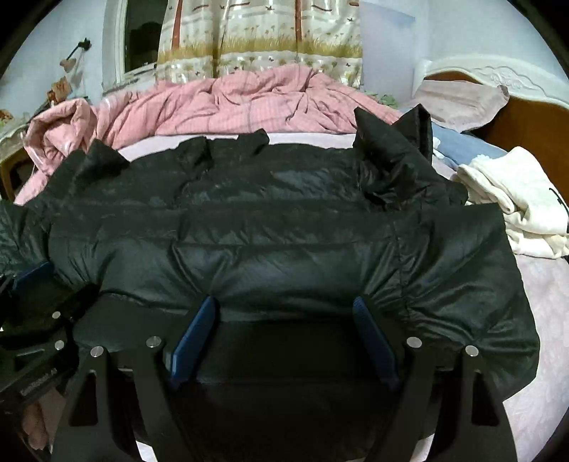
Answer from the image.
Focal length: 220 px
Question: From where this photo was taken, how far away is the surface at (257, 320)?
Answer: Approximately 4.6 inches.

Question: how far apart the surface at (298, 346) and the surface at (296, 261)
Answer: Approximately 1.8 inches.

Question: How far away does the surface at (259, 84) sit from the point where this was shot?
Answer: Approximately 24.6 inches.

